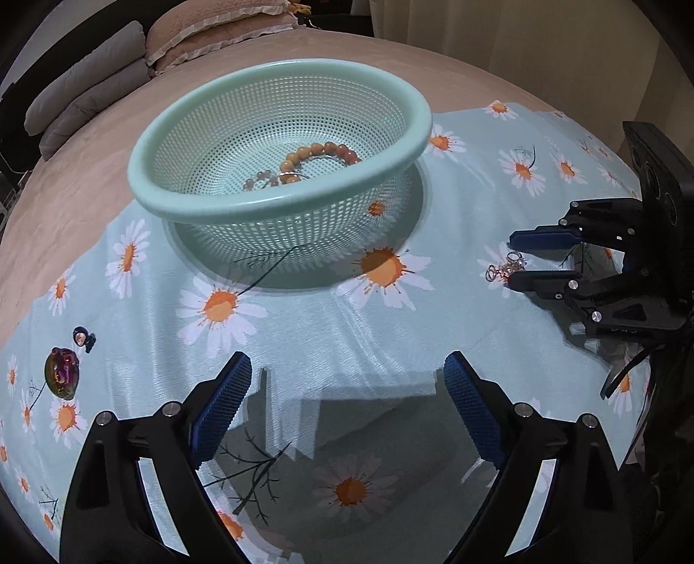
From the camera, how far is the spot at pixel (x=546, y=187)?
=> 210 millimetres
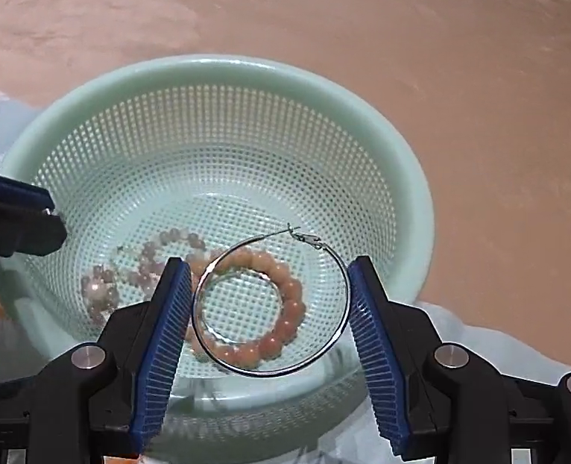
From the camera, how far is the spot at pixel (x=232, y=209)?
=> 286 millimetres
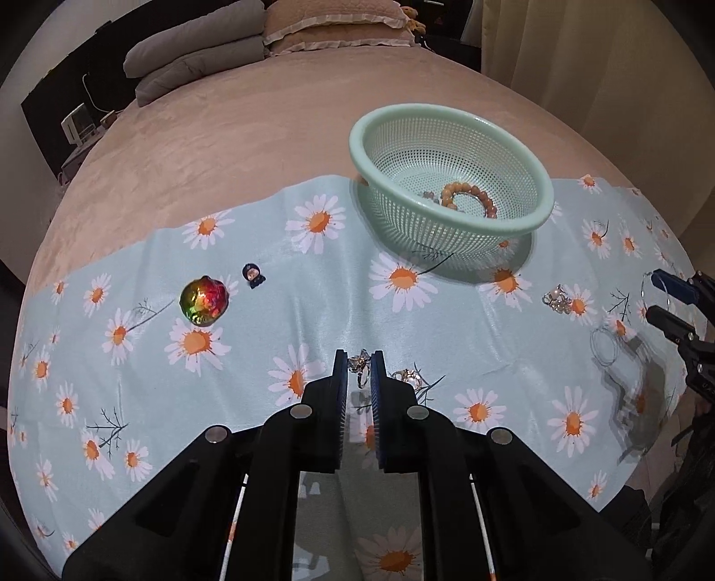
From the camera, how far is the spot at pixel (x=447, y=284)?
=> 235 millimetres
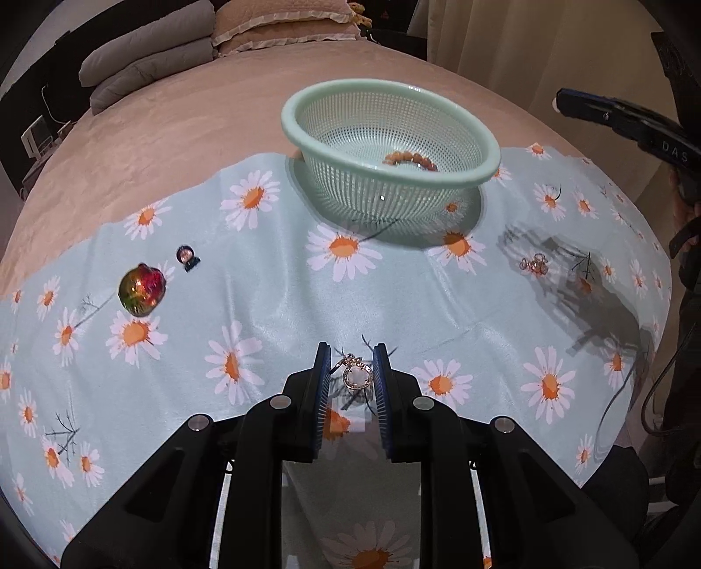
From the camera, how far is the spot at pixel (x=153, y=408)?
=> 136 millimetres
